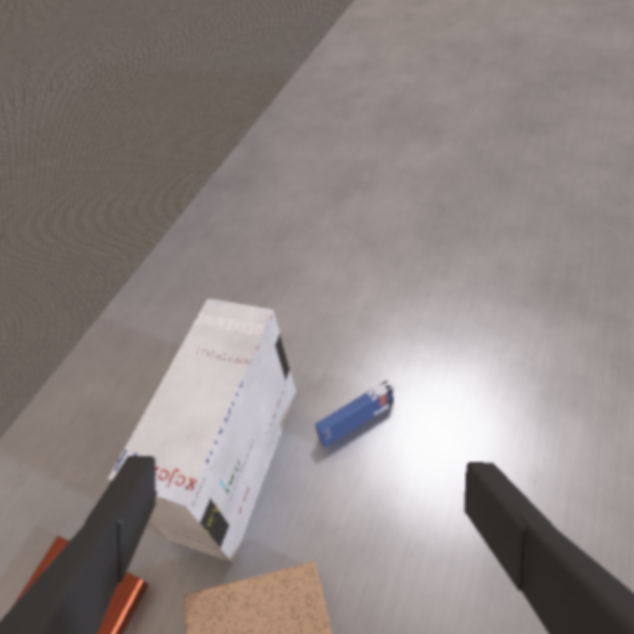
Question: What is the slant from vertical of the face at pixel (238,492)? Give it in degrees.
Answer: 0

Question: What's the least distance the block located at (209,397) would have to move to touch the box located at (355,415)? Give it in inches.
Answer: 1.0

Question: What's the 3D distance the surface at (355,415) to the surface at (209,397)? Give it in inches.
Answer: 4.2

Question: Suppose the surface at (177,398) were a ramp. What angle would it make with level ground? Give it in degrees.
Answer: 0

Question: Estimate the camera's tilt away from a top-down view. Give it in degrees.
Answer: 39

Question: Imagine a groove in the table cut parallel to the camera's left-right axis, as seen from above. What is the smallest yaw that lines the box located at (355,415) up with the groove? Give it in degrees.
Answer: 32

